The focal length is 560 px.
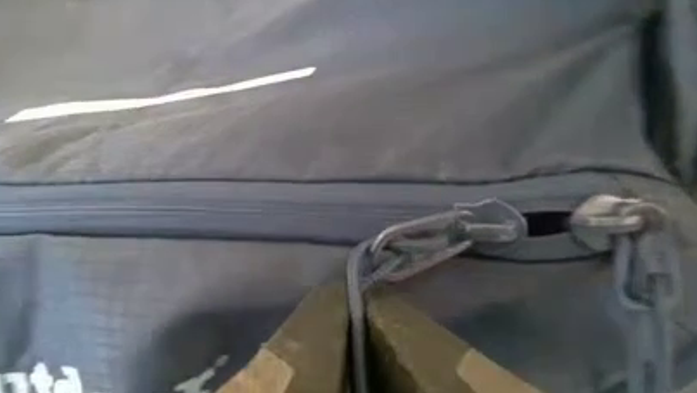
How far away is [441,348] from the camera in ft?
0.25

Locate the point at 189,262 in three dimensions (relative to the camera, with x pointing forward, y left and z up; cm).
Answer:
(11.0, 3.2, -1.3)

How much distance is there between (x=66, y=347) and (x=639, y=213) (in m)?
0.12

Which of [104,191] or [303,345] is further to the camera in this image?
[104,191]

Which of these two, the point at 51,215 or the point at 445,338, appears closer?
the point at 445,338

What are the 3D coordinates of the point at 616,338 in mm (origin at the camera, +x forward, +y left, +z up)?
(108, -49, -26)

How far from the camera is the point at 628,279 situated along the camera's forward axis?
10.5 centimetres

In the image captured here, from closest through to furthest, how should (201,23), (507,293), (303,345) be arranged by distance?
1. (303,345)
2. (507,293)
3. (201,23)

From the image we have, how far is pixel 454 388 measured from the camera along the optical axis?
65 mm

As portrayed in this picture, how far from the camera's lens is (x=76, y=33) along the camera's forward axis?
0.899 feet

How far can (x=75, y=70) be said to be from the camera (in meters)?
0.25

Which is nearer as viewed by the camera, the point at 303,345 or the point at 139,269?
the point at 303,345

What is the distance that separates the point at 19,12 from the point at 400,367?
1.035ft

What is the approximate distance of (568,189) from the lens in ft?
0.35

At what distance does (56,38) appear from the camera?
272 millimetres

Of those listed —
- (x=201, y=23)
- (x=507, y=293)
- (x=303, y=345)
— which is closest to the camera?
(x=303, y=345)

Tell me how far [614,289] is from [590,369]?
1.6cm

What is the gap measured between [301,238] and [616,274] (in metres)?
0.06

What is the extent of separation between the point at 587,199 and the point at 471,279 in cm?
2.5

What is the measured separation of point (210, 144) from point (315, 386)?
7.4 cm

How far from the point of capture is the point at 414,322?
84mm

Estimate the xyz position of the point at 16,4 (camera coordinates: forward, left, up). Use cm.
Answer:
(30.1, 18.7, 10.8)

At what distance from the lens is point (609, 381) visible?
0.359 feet
